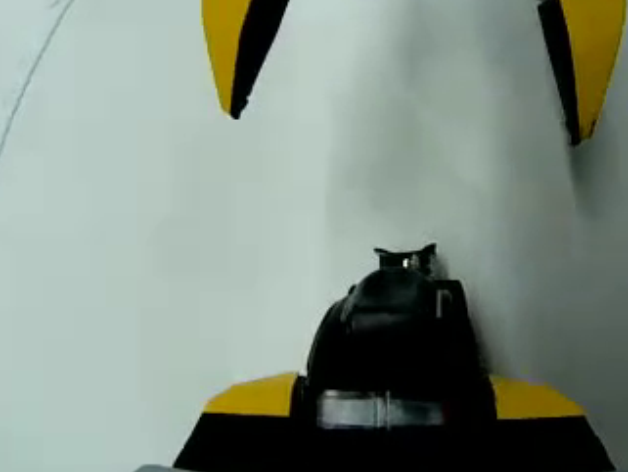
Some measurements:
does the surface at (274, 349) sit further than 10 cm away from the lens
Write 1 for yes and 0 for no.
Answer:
1
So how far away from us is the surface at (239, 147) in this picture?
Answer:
21.9 cm
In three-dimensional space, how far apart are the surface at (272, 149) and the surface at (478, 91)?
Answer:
11.1 cm
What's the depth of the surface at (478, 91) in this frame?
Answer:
19.0 cm
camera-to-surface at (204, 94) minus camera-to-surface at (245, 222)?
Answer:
3.5 cm
